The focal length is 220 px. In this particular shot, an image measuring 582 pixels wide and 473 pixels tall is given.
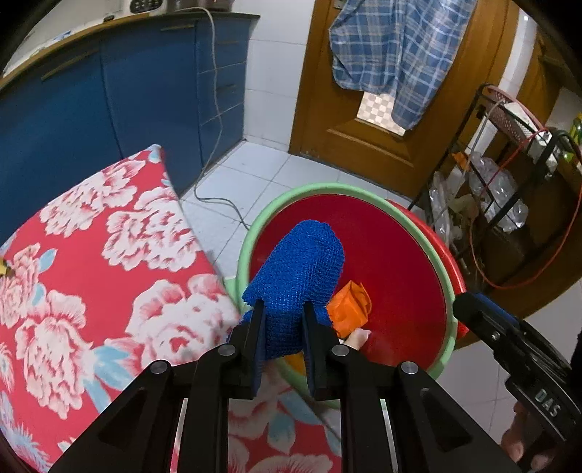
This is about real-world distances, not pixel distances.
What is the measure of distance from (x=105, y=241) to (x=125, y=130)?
0.549m

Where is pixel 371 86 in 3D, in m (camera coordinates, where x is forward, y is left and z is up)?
(0.715, -0.363, 0.689)

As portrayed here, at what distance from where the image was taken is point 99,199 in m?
0.195

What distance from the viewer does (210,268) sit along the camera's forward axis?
6.70 inches

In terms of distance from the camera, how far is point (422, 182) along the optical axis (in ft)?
3.342

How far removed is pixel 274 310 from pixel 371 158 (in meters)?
1.167

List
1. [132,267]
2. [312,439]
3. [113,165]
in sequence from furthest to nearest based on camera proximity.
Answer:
[113,165], [132,267], [312,439]

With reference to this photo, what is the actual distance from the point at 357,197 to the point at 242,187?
84.1 cm

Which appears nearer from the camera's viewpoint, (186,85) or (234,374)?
(234,374)

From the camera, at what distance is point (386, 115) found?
0.851 metres

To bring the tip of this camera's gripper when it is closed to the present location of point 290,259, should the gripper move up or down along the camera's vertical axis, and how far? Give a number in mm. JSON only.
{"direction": "up", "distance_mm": 29}

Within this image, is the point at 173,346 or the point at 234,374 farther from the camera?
the point at 173,346

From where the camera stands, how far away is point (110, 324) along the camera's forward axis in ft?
0.421

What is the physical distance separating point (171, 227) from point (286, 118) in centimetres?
111.3

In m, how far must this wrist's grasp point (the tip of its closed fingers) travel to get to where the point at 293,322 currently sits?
0.024

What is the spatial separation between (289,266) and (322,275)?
19 millimetres

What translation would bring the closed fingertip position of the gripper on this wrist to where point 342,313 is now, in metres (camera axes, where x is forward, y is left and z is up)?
(0.224, -0.094, -0.072)

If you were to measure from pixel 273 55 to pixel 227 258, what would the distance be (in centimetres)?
97.9

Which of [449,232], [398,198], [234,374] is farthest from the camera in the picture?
[398,198]

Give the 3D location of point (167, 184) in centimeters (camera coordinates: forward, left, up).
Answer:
(21.8, 13.2, 7.2)

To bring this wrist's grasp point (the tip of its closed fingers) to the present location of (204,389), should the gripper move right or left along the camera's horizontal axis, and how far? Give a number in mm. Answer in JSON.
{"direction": "left", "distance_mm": 24}

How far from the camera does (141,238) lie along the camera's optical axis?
176 mm

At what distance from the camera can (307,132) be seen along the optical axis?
107.6 cm

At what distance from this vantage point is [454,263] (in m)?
0.287

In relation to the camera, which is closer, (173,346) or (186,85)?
(173,346)

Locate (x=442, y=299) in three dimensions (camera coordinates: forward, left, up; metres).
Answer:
(0.216, -0.187, -0.061)

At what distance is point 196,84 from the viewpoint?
2.097 feet
